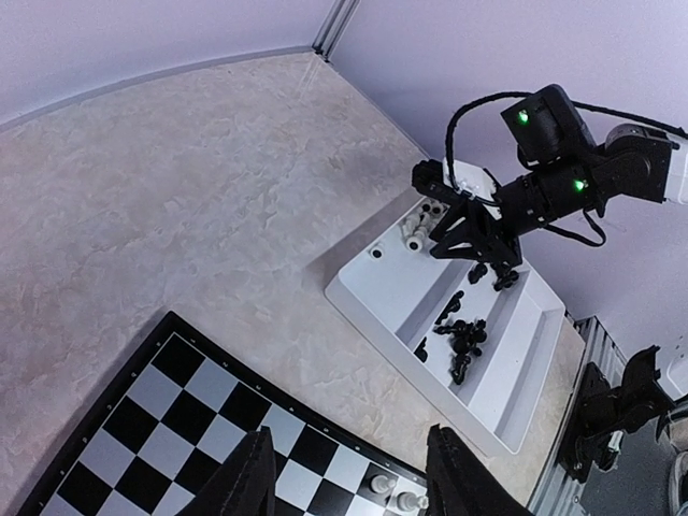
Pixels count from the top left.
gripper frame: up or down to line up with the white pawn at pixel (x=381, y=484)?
down
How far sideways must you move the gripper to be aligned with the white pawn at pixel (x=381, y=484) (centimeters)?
right 2.9
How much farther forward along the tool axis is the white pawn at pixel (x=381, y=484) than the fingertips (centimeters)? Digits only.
10.3
